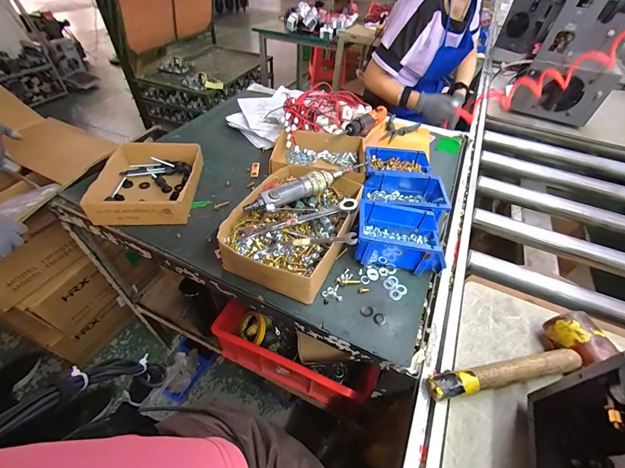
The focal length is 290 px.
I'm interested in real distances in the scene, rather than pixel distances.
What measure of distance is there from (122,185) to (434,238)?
0.652 meters

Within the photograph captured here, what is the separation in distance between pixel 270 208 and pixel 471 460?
0.442 meters

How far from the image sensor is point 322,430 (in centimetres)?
95.5

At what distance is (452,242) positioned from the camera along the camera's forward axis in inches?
23.83

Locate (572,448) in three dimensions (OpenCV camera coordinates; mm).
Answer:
(309, 254, 345)

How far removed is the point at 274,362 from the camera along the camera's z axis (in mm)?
705

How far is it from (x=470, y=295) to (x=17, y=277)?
1062 millimetres

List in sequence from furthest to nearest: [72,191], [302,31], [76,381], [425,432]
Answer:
1. [302,31]
2. [72,191]
3. [425,432]
4. [76,381]

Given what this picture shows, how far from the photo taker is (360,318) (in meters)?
0.456

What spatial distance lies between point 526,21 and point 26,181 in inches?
84.63

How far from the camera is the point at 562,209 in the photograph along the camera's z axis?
28.58 inches

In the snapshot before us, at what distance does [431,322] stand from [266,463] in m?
0.317

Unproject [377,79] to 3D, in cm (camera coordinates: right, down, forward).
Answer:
(22.4, -53.6, 100.2)

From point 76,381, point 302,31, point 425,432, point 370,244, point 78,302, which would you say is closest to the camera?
point 76,381

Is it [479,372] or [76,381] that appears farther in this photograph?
[479,372]

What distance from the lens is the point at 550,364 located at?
396mm

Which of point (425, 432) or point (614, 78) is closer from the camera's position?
point (425, 432)

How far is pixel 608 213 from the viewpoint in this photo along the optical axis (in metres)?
0.713

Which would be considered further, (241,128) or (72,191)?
(241,128)

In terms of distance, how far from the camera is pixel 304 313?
0.452 meters

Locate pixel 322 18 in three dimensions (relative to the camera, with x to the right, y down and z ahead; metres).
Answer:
(0.059, -1.255, 1.689)

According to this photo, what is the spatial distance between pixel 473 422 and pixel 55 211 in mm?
809

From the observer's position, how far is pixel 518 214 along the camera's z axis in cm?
103.1
